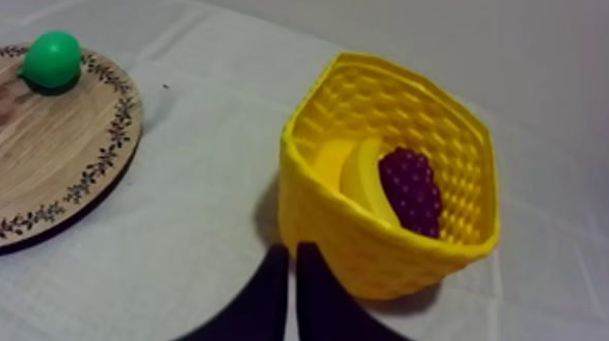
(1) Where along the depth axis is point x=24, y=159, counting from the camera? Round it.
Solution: 30 centimetres
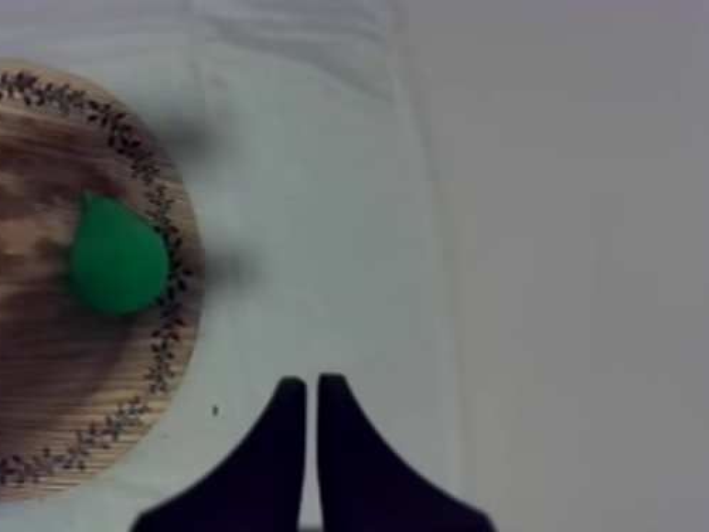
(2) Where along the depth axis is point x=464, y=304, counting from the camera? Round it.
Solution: 51 centimetres
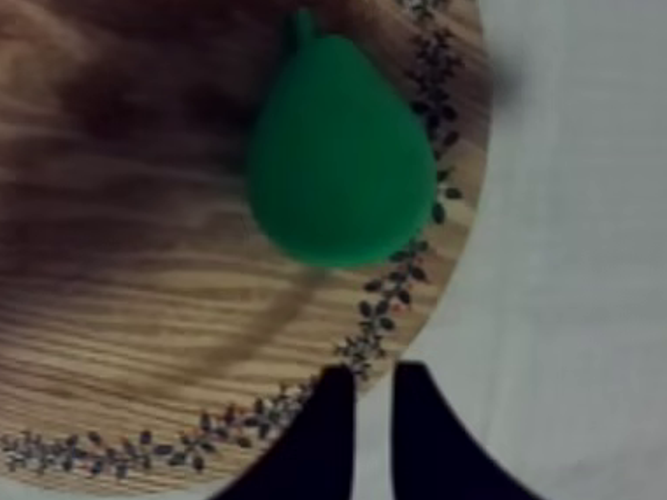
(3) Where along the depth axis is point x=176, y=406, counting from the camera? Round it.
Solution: 28 centimetres
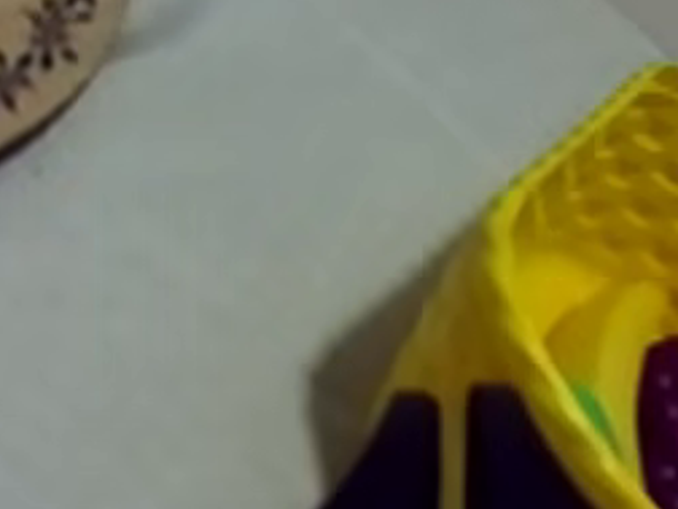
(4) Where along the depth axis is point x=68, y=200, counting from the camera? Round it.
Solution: 34 centimetres
